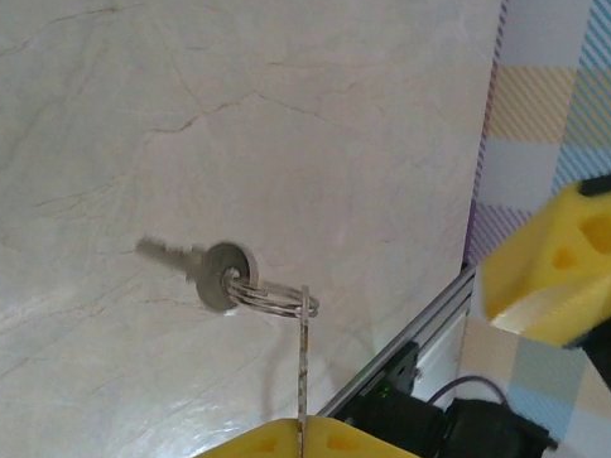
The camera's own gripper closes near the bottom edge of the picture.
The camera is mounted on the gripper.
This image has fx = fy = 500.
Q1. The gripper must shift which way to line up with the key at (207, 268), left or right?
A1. left

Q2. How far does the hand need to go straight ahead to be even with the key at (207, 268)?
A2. around 0.153 m

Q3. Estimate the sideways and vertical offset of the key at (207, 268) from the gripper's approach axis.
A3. 0.045 m to the left, then 0.041 m down

